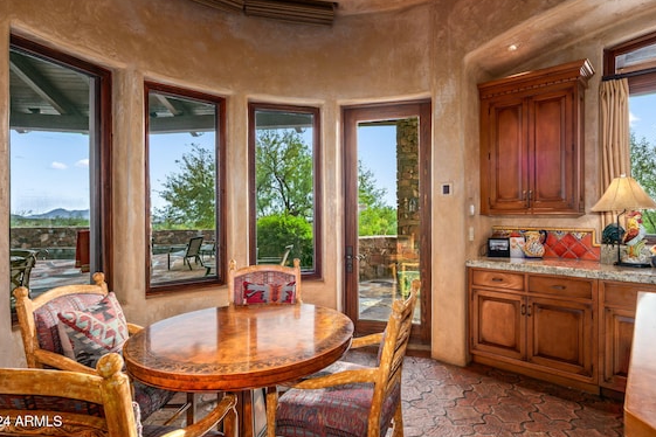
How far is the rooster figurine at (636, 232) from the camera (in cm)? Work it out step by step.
Edge pixels: (637, 210), (633, 259)
True size ≈ 38.6 cm
Apparent size = √((637 − 633)² + (259 − 210)²) = 49 px
Focal length ≈ 390 px
Depth = focal length × true size / apparent size = 390 × 38.6 / 49 = 307.2 cm
